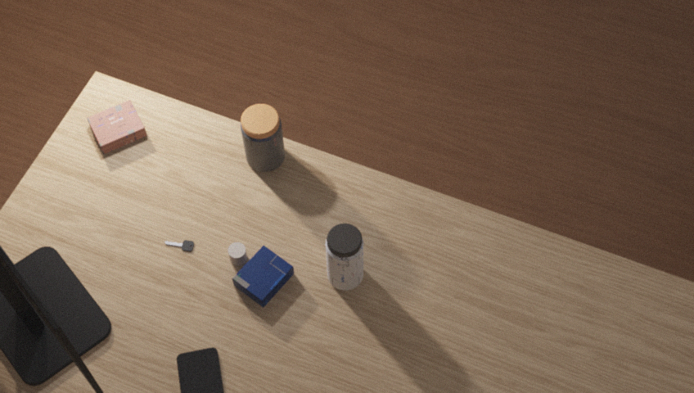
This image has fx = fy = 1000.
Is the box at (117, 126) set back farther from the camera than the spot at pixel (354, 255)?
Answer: Yes.
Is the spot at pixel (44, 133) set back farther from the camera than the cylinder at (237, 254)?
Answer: Yes.
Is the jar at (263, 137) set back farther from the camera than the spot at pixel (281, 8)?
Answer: No.
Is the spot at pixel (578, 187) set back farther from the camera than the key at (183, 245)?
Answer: Yes.
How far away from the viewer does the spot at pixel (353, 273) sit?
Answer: Approx. 1.67 m.
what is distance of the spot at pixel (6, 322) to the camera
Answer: Approx. 1.69 m.
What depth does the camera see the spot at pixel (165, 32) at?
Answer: Approx. 3.00 m.
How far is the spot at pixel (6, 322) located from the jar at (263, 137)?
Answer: Approx. 0.54 m.
